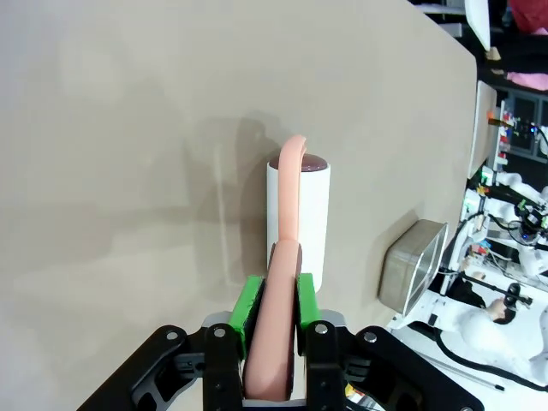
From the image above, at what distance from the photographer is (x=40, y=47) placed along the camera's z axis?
0.098 meters

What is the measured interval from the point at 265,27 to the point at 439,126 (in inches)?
18.06

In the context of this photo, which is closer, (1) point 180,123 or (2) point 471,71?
(1) point 180,123

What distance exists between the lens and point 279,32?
0.642 ft

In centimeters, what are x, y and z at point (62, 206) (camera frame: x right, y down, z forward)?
(-10.4, -0.2, 13.0)

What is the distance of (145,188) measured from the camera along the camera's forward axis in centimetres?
16.2

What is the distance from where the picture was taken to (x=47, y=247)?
0.419 ft

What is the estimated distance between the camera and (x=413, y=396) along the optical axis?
0.076 m

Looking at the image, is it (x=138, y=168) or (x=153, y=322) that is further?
(x=153, y=322)

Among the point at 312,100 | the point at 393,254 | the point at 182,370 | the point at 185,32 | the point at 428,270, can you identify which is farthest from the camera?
the point at 428,270

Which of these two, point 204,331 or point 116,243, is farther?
point 116,243

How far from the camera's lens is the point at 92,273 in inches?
5.90

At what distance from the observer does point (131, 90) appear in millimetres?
140

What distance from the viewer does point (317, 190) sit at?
0.197m

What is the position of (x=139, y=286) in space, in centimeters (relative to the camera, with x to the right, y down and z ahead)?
(-8.2, 4.6, 17.4)

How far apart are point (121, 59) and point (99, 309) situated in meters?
0.139

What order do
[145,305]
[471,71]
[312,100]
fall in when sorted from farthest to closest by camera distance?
[471,71], [312,100], [145,305]

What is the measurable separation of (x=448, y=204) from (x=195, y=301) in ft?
2.380

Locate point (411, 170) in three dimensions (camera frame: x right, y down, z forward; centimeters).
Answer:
(21.4, -6.1, 44.7)

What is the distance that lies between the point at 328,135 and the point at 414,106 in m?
0.219

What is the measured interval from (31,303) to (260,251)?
0.171 meters

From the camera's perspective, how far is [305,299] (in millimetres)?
127

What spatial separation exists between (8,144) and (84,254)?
7.1 centimetres
